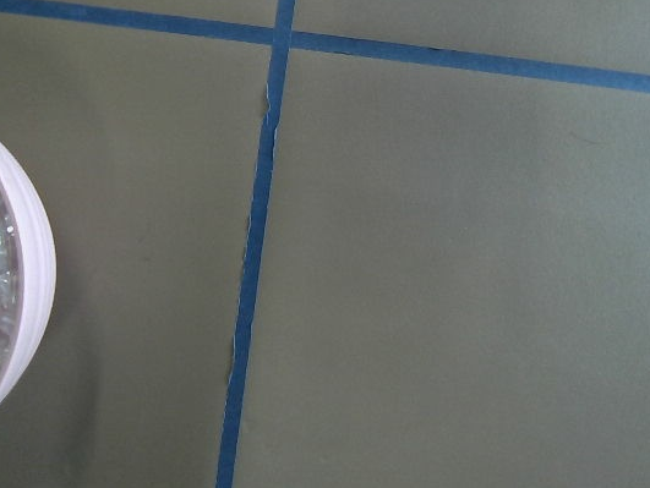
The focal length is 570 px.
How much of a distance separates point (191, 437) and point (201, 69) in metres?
0.218

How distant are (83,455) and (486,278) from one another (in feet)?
0.858

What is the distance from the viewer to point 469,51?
331 mm

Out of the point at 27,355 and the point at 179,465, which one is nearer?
the point at 27,355

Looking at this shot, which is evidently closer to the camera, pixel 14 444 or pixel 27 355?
pixel 27 355

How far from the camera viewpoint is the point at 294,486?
0.339 meters

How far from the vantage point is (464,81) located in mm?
331

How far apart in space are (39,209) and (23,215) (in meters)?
0.030

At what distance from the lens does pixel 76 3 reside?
1.084 ft

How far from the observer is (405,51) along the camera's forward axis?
1.085ft

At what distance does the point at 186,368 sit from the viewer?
1.104 feet

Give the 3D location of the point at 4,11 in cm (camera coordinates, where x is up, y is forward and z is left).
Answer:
(13.7, 33.0, 18.9)

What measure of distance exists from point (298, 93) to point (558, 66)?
0.505ft

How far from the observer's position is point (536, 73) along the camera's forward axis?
0.331 m

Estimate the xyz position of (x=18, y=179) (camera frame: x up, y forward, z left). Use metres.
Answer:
(0.030, 0.262, 0.142)

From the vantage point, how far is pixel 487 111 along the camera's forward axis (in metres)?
0.332

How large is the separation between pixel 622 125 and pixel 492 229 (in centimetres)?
9.8

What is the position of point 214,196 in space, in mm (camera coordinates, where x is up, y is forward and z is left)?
(28, 334, 65)

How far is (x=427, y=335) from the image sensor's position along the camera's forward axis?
0.336 m

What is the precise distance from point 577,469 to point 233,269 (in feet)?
0.775
